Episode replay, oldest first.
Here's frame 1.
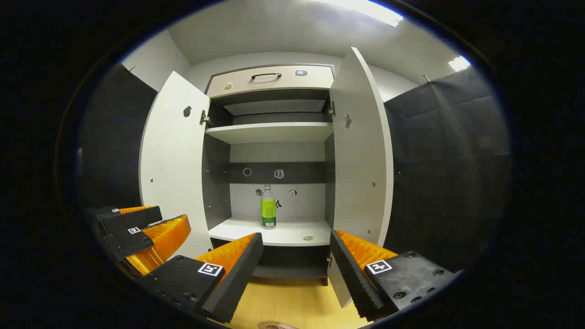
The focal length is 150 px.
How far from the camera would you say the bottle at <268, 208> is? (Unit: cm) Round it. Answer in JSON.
{"result_cm": 58}

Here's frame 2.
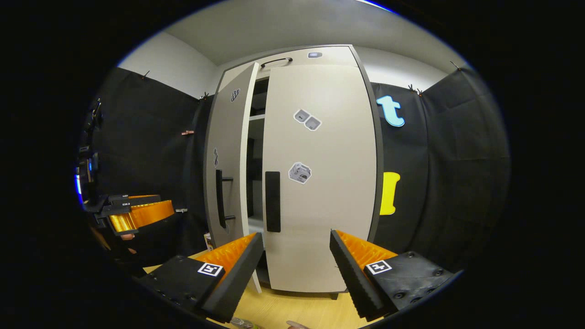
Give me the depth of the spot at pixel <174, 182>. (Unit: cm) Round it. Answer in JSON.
{"result_cm": 85}

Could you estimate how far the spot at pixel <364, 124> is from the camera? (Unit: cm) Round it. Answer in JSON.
{"result_cm": 27}

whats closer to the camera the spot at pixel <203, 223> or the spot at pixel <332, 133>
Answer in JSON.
{"result": "spot at pixel <332, 133>"}

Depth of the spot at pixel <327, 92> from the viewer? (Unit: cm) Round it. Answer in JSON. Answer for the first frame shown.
{"result_cm": 47}

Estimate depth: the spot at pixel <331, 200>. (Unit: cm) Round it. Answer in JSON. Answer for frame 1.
{"result_cm": 57}

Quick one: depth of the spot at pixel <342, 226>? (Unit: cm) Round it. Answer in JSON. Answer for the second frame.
{"result_cm": 27}

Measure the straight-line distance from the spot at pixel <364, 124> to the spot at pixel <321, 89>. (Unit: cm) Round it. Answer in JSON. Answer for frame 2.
{"result_cm": 14}

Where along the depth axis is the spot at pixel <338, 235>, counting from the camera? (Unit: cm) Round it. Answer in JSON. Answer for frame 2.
{"result_cm": 13}

